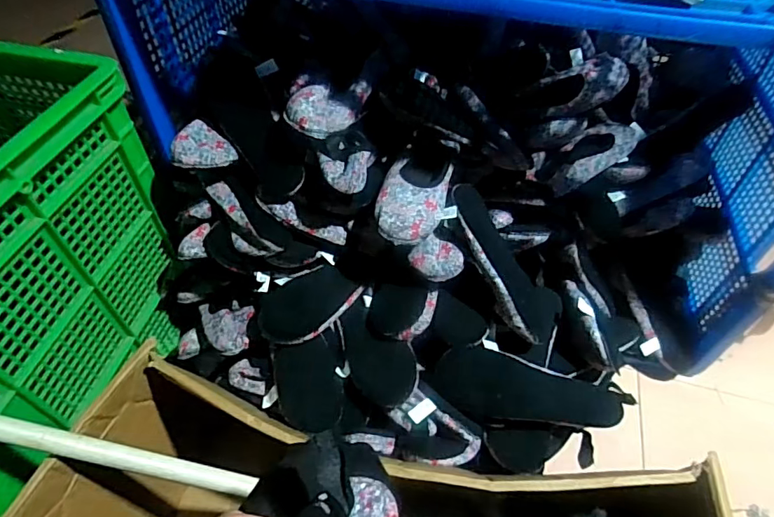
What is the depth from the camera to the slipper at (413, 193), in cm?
73.4
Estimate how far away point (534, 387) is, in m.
0.648
